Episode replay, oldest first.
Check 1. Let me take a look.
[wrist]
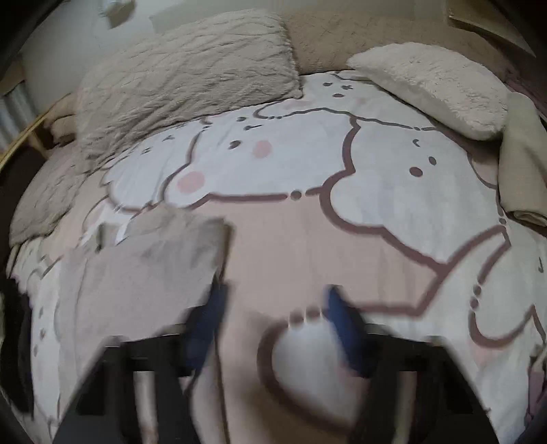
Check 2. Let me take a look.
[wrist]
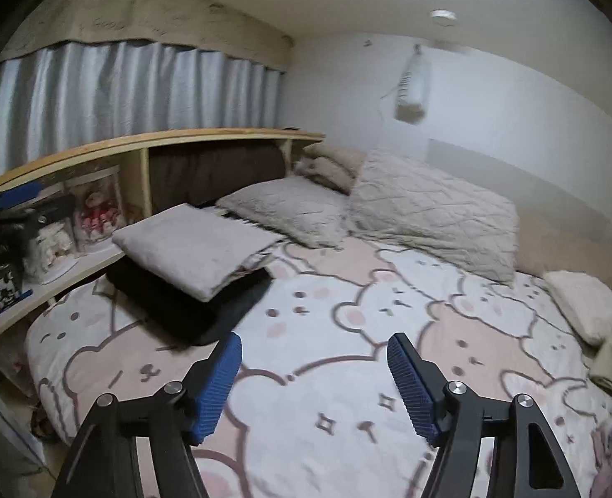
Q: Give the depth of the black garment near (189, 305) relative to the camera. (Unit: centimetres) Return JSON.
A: {"answer_cm": 36.0}
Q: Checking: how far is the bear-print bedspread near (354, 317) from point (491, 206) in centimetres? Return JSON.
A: {"answer_cm": 72.2}
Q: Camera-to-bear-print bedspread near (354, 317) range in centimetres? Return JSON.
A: {"answer_cm": 49.1}
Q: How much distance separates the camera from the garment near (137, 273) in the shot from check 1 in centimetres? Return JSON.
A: {"answer_cm": 19.7}
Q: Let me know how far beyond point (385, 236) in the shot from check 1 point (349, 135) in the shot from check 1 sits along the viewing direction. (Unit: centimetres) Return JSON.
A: {"answer_cm": 9.7}
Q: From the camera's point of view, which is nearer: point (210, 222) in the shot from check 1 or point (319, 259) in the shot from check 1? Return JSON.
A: {"answer": "point (319, 259) in the shot from check 1"}
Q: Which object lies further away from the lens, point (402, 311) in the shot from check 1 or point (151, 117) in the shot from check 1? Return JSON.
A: {"answer": "point (151, 117) in the shot from check 1"}
